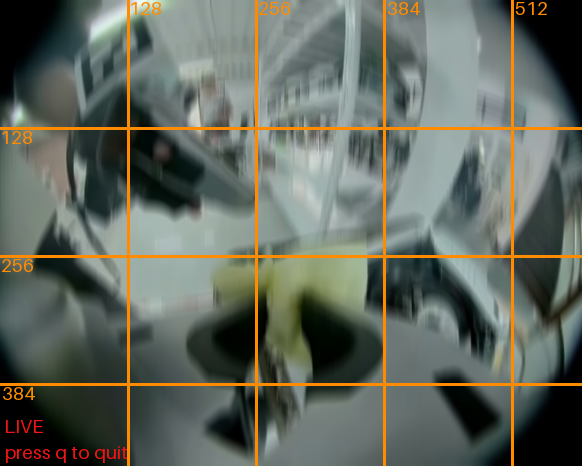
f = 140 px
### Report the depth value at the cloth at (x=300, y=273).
approx. 11cm

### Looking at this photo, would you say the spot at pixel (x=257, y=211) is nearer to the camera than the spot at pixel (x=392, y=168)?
yep

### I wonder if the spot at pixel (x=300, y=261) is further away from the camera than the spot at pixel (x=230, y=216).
nope

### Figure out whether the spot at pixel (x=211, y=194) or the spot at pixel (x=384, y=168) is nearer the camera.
the spot at pixel (x=211, y=194)

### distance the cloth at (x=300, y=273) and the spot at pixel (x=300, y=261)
approx. 1cm

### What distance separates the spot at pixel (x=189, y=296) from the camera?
approx. 81cm

